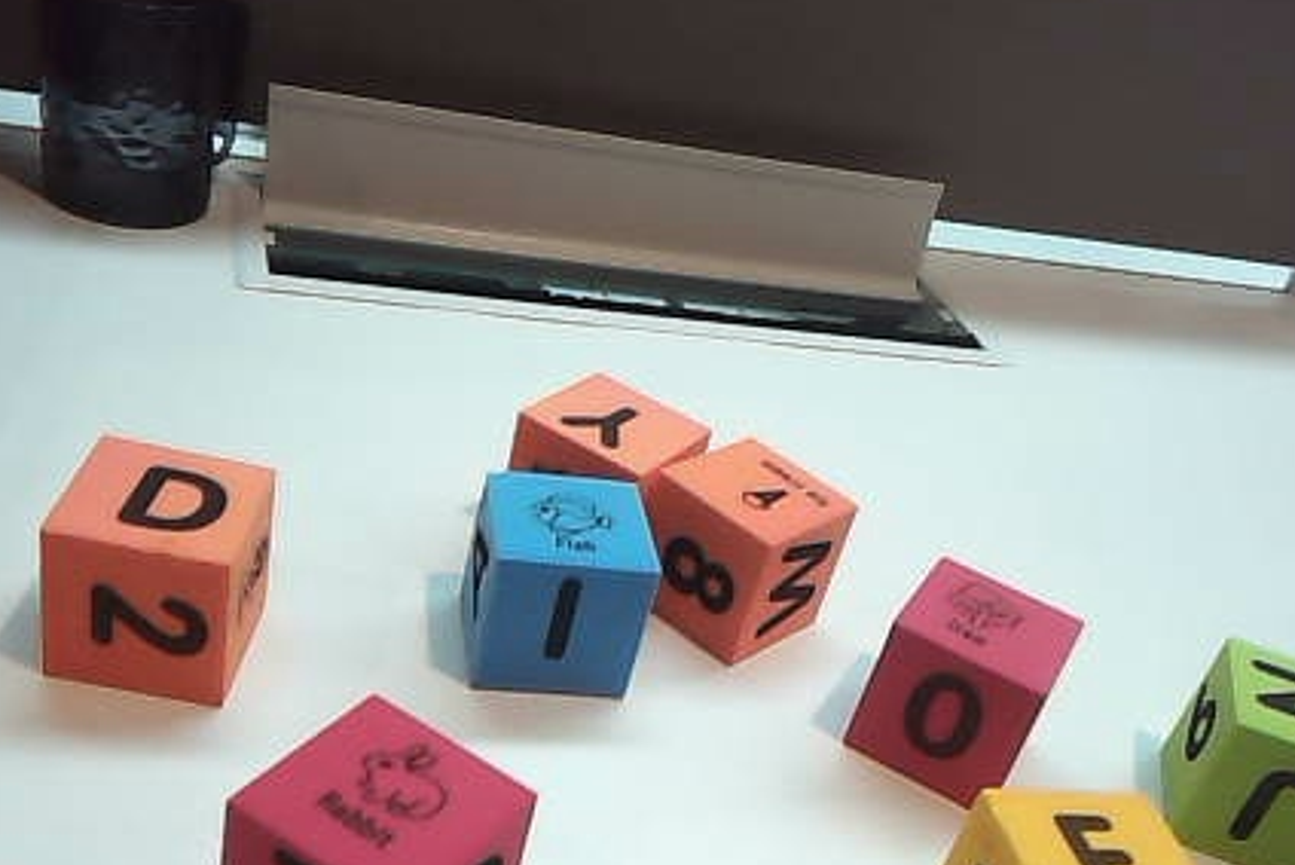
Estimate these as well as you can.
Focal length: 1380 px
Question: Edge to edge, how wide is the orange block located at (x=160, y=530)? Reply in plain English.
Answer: From the image, the width of the orange block located at (x=160, y=530) is estimated at 6.5 centimeters.

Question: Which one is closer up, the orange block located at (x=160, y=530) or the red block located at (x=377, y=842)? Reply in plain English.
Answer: When the orange block located at (x=160, y=530) and the red block located at (x=377, y=842) are compared by distance to the camera, the closer is the red block.

